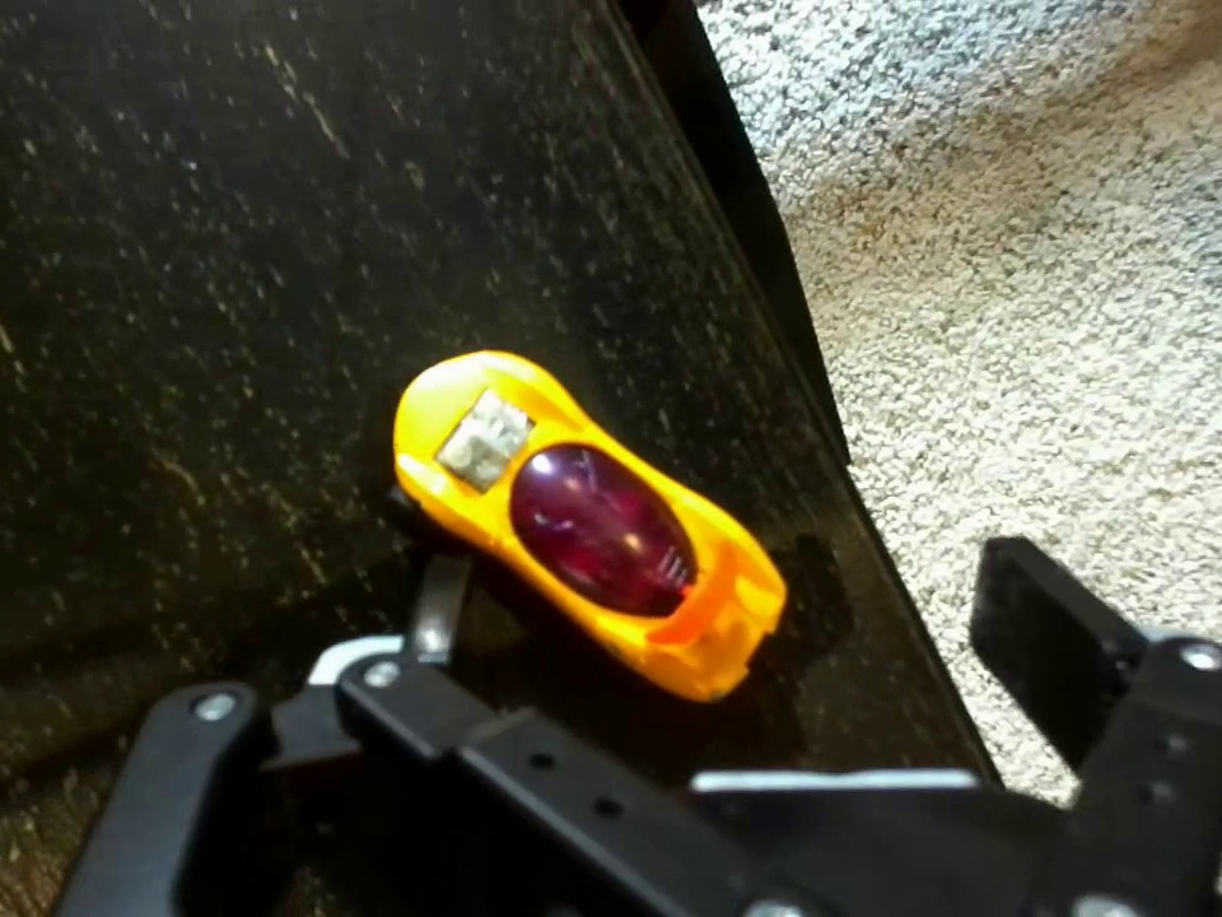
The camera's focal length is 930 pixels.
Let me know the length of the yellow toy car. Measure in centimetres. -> 7.2 cm
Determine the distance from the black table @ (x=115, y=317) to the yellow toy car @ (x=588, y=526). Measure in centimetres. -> 8.4 cm
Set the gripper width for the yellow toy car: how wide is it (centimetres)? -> 2.7 cm
